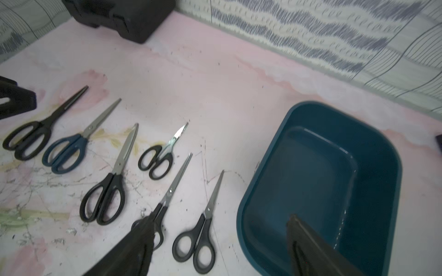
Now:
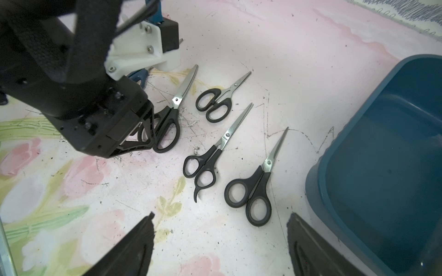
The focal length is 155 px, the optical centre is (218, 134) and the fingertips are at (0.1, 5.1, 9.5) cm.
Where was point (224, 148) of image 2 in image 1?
[169, 203]
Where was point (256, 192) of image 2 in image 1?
[200, 240]
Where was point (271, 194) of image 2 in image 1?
[215, 238]
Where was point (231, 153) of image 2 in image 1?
[176, 206]
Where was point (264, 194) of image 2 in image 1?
[208, 240]
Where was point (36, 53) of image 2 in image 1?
out of view
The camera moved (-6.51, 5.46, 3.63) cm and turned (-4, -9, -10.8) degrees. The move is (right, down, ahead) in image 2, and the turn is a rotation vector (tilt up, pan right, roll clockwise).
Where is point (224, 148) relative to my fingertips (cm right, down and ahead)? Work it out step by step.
Match in image 1: (169, 203)
Lens distortion: small
With the camera's turn undone = (169, 203) rotated by (4, 9, 10.8) degrees = (185, 181)
Shift in x = 185 - 224 = -39 px
Pixels from centre = 185 - 218 = -33 px
Depth = (focal length × move right - pixels from centre × move ahead) / shift = (155 × (-6.51) - (-33) × 3.63) / (-39) = (-1009.05 - (-119.79)) / (-39) = -889.26 / (-39) = 22.8 cm
Right of the camera ≈ 0.9 cm
Down from the camera ≈ 1.9 cm
Offset = (right, down, depth) - fingertips = (0.9, 1.9, 22.8) - (0.1, 5.1, 9.5) = (0.8, -3.2, 13.3) cm
Would closing now pinch that exact spot? no
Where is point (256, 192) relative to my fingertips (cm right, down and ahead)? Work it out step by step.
Match in image 1: (200, 240)
Lens distortion: small
With the camera's turn undone = (200, 240) rotated by (4, 9, 10.8) degrees = (207, 221)
Shift in x = 207 - 256 = -49 px
Pixels from centre = 207 - 218 = -11 px
Depth = (focal length × move right - pixels from centre × move ahead) / shift = (155 × (-6.51) - (-11) × 3.63) / (-49) = (-1009.05 - (-39.93)) / (-49) = -969.12 / (-49) = 19.8 cm
Right of the camera ≈ 4.8 cm
Down from the camera ≈ 6.9 cm
Offset = (right, down, depth) - fingertips = (4.8, 6.9, 19.8) - (0.1, 5.1, 9.5) = (4.7, 1.8, 10.3) cm
Would closing now pinch that exact spot? no
